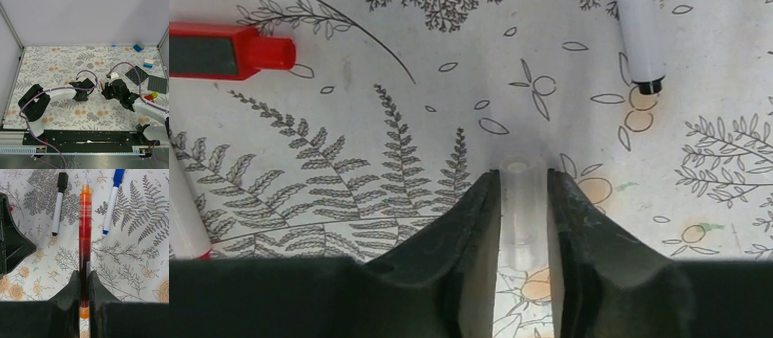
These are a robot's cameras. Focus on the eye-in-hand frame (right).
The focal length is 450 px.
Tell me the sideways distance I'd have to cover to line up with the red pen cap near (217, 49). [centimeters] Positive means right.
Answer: -8.0
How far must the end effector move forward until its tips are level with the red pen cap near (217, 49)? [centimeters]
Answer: 0.9
